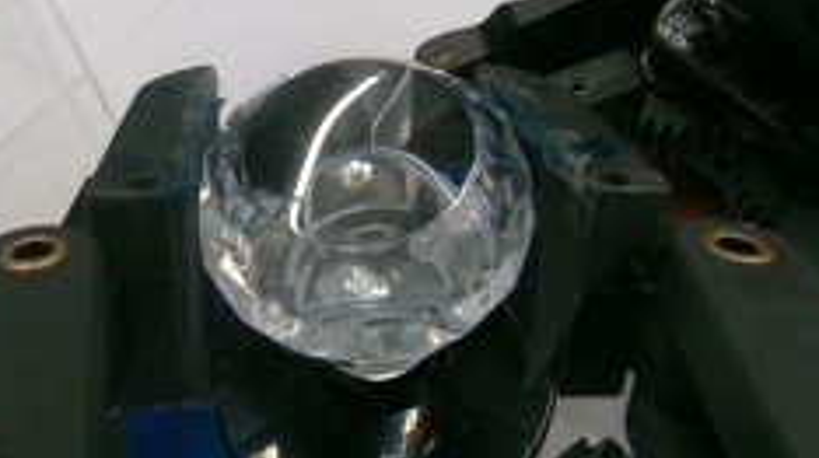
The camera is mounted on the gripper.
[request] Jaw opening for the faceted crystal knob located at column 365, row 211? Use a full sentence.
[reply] The faceted crystal knob located at column 365, row 211 has a width of 4.2 cm.
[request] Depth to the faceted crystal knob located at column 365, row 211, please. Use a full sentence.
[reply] The faceted crystal knob located at column 365, row 211 sits 9.4 cm from the camera.
